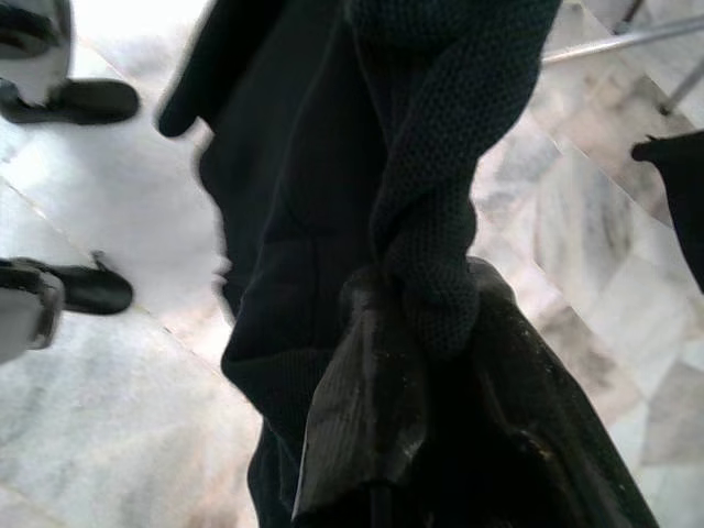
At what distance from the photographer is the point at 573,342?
97.6 centimetres

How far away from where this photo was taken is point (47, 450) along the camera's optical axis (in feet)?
2.124

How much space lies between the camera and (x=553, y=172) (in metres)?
0.970

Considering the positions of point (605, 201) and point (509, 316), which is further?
point (605, 201)

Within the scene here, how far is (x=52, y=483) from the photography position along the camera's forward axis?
0.651 metres

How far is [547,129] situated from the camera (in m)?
0.967

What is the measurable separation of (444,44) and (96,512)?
841 mm

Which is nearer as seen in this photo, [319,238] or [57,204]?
[319,238]

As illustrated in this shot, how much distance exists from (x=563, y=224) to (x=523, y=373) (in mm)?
1024

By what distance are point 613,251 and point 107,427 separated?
1.075 metres

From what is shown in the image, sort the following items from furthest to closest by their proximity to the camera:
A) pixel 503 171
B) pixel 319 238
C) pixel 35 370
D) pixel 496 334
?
pixel 503 171 → pixel 35 370 → pixel 319 238 → pixel 496 334

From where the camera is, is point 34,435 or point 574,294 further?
point 574,294

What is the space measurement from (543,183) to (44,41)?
89.5 centimetres

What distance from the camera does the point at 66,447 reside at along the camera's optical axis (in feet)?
2.149

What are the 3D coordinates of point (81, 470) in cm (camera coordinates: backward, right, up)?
(-66.3, -40.5, -31.7)

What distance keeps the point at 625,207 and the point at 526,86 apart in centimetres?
116.1

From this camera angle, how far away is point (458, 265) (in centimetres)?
6.5

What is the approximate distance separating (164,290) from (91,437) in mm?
242

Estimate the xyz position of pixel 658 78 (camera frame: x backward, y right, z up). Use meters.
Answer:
(-1.084, 0.753, 0.444)

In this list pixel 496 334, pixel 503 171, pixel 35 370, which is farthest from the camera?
pixel 503 171

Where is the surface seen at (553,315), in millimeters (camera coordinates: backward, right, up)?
(-961, 439, -122)

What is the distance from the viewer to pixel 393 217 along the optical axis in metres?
0.068

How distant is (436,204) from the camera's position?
0.208 feet
